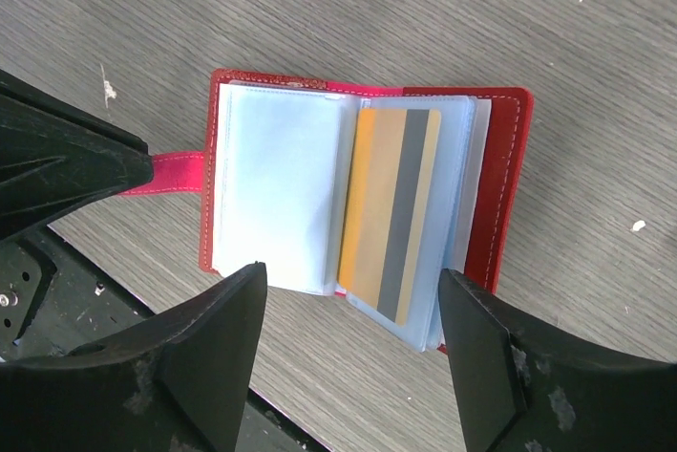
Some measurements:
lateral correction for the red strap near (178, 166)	left
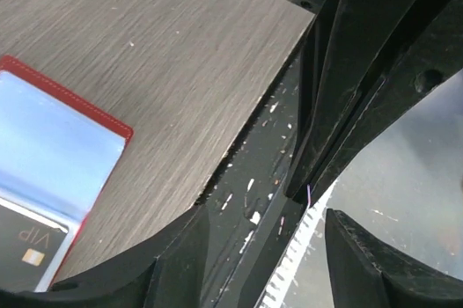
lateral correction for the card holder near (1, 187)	left
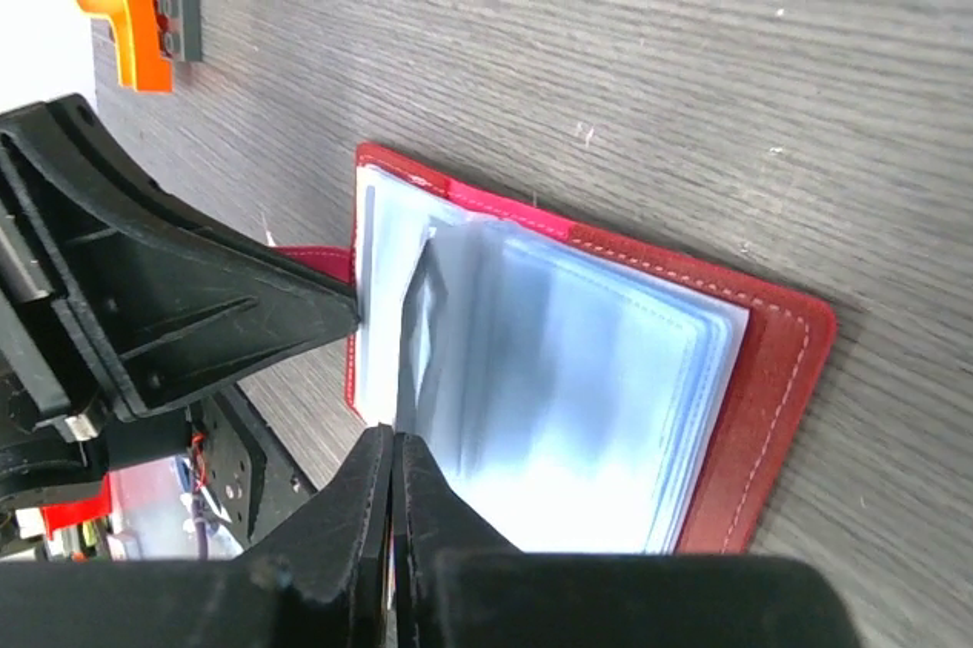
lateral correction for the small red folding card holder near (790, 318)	right
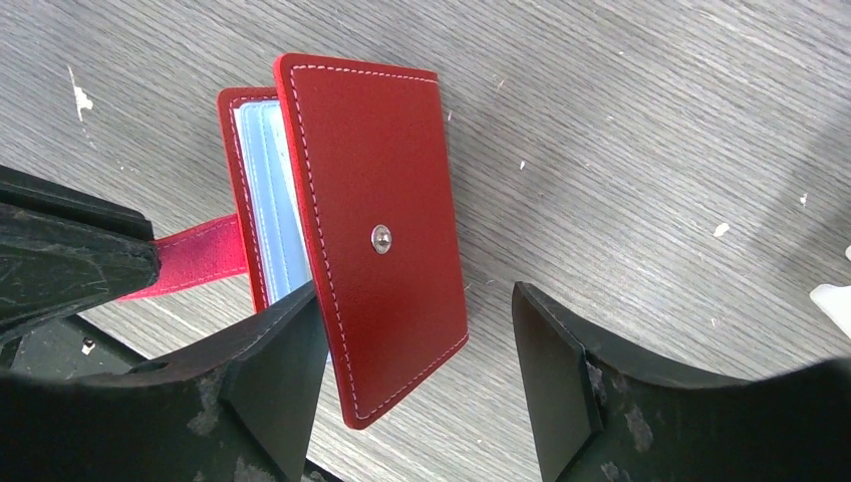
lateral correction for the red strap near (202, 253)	left
